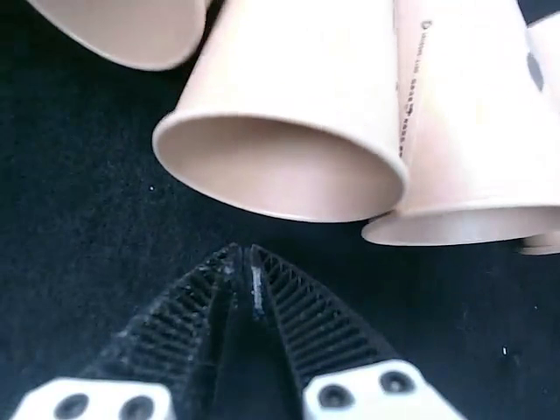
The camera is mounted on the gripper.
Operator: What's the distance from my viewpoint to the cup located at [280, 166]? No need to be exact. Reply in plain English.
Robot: From the viewpoint of this photo, the cup located at [280, 166] is 0.15 metres away.
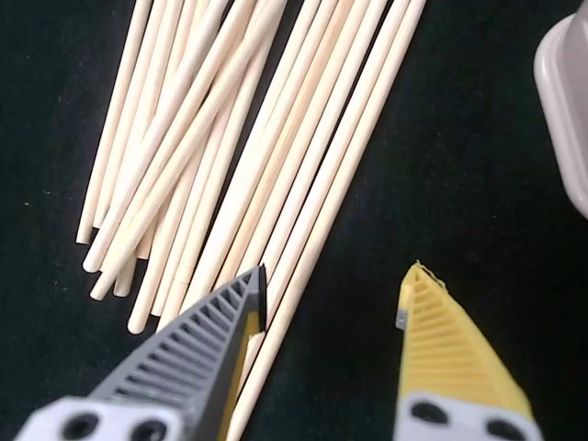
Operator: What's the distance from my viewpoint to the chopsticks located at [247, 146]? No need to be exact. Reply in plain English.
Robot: From the viewpoint of this photo, the chopsticks located at [247, 146] is 0.16 metres away.
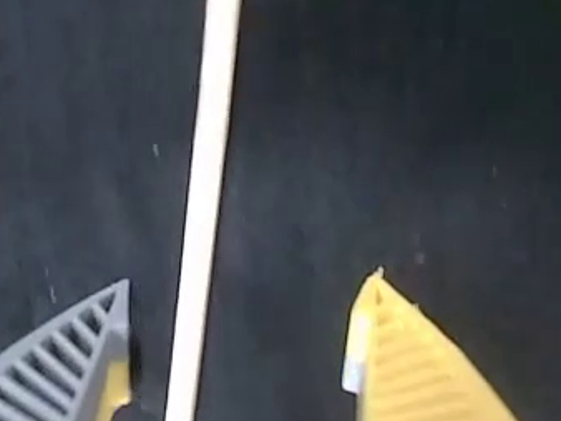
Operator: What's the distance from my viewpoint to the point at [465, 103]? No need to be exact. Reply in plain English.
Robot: From the viewpoint of this photo, the point at [465, 103] is 0.15 metres away.
